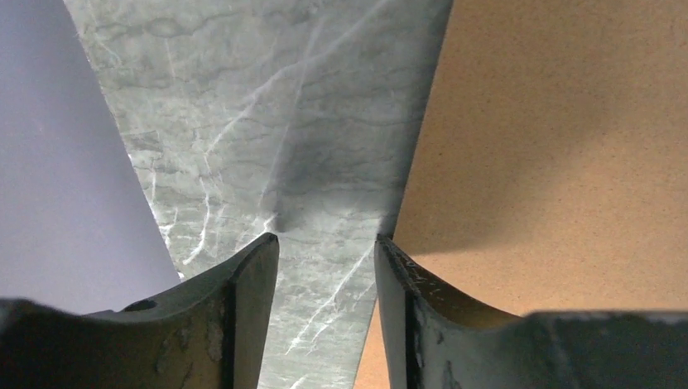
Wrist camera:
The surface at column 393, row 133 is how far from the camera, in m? Estimated at 0.12 m.
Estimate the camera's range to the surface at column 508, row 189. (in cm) Around 12 cm.
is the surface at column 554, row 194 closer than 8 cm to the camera No.
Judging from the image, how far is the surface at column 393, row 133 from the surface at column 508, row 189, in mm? They're about 45 mm apart.
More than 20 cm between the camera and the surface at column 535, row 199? No.
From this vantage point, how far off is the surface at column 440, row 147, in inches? It's about 5 in away.
